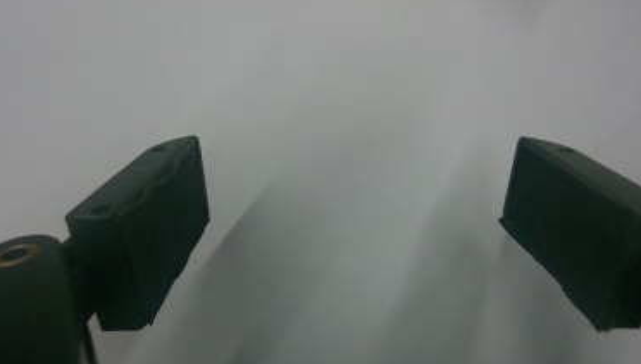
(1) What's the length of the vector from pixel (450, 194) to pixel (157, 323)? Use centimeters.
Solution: That's roughly 8.9 cm.
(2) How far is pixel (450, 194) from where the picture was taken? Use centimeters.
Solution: I'd say 11.3 cm.
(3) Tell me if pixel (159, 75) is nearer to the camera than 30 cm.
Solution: Yes.
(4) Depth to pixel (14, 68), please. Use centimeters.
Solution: I'd say 13.6 cm.
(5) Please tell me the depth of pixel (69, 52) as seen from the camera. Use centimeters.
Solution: The camera is 13.9 cm from pixel (69, 52).
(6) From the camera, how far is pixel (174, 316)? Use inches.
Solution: It's about 3.9 in away.
